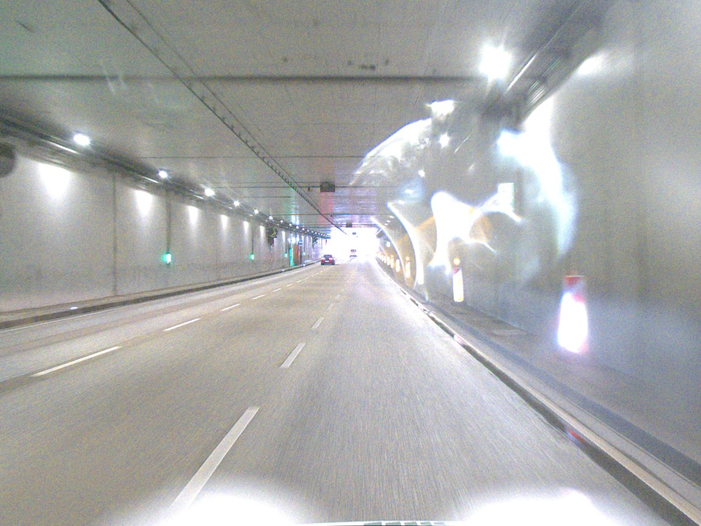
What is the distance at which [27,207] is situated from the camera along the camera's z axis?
773 inches

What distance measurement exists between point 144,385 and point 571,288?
5.94 m

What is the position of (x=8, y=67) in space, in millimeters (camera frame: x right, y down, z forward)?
(-6597, -3606, 13968)

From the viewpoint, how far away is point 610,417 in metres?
6.87

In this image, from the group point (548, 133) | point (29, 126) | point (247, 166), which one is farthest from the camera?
point (247, 166)

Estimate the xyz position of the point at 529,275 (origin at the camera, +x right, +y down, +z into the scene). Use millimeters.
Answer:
(3679, 239, 14381)

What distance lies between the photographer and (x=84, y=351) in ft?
40.0

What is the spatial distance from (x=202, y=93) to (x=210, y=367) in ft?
25.3

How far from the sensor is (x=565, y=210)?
38.2 feet

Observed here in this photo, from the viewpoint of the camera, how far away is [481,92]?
16.2m

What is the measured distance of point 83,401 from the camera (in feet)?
26.0

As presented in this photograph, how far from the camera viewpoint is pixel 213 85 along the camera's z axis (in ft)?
50.5

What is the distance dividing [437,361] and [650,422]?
17.1ft

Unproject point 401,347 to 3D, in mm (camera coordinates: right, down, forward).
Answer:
(956, 1493, 13153)

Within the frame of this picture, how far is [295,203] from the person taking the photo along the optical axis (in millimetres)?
49046

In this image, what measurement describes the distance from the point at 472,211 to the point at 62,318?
1205 centimetres

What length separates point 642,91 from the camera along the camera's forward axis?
8310 mm

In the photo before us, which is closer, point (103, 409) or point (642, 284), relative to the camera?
point (103, 409)

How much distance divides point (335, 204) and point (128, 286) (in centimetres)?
2472

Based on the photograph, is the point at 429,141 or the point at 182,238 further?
the point at 182,238

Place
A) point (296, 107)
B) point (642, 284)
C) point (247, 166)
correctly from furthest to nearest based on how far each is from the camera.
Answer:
point (247, 166) > point (296, 107) > point (642, 284)

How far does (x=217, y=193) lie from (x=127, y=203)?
521 inches

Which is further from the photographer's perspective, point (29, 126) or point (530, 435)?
point (29, 126)
